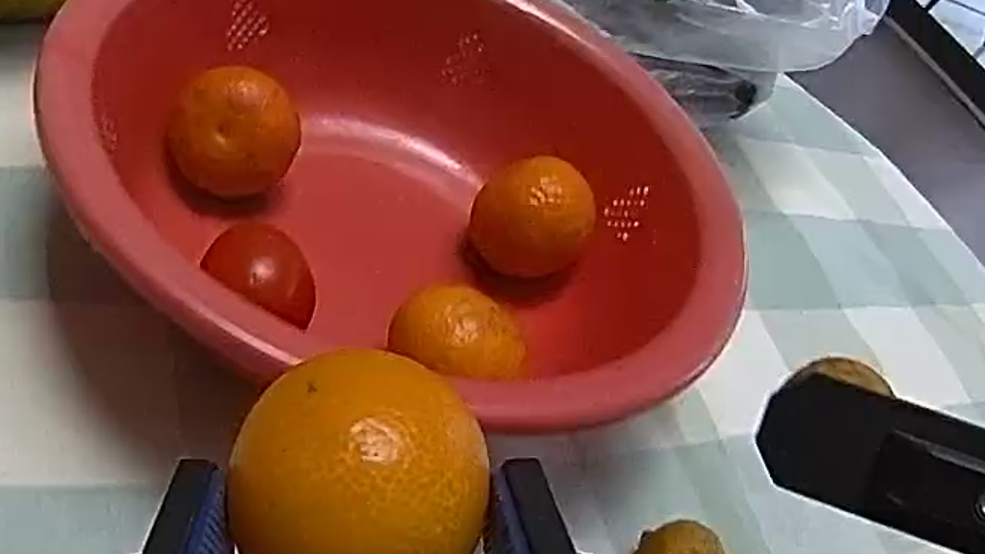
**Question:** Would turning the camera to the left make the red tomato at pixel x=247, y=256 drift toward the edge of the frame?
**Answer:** No.

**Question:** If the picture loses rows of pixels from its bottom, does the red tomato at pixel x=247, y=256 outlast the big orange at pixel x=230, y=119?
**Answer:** No.

